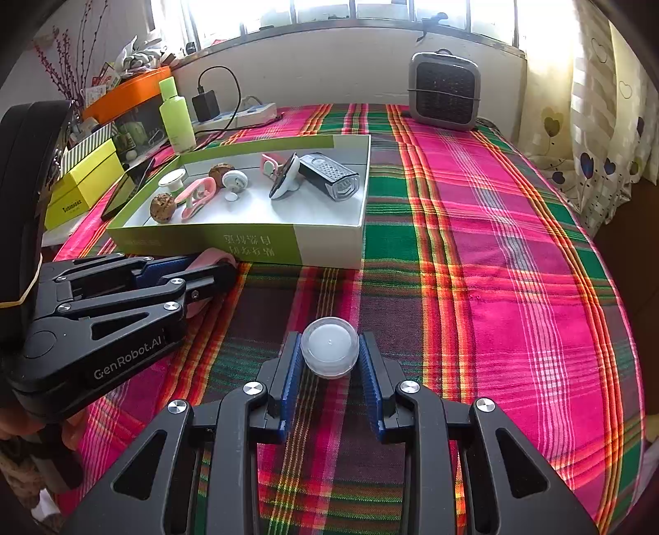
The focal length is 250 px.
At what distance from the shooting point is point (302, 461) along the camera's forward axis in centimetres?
9.3

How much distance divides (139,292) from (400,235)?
0.546 feet

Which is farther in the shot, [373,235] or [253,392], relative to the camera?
[373,235]

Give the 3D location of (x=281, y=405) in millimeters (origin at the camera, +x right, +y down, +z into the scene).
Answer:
(-15, 41, 73)

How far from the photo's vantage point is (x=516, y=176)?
0.232 meters

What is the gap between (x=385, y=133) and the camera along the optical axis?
0.317 metres

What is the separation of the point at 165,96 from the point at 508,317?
0.535 meters

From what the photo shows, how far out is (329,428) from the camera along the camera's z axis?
4.04 inches

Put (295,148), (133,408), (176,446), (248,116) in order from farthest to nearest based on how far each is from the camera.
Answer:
(248,116)
(295,148)
(133,408)
(176,446)

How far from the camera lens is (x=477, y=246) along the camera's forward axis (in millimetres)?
163

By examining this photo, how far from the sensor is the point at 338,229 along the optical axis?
0.445ft

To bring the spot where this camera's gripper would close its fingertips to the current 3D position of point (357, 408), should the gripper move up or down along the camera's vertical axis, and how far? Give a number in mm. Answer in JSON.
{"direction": "down", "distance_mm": 26}

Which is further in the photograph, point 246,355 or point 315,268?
point 315,268

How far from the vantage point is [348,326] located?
11.7cm

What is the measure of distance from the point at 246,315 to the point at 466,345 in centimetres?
12.8

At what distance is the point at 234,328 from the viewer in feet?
0.465

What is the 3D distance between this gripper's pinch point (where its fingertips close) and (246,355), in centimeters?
4.6

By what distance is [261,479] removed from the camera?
87 mm

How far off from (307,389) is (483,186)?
248 millimetres

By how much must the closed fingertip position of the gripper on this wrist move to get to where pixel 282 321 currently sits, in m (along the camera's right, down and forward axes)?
(-0.027, -0.011, 0.013)

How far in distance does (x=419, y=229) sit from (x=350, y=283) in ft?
0.234

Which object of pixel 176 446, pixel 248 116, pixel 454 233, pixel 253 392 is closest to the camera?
pixel 176 446

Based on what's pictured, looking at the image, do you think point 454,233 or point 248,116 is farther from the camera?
point 248,116

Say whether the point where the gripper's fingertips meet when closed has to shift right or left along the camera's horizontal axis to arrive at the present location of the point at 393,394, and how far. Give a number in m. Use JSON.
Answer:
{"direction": "right", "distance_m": 0.020}

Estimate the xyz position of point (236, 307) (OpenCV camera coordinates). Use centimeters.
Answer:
(-5.7, 2.0, 15.1)

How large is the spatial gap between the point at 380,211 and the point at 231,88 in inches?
24.49

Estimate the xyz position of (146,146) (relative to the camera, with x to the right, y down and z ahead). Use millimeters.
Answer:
(-477, -343, 477)
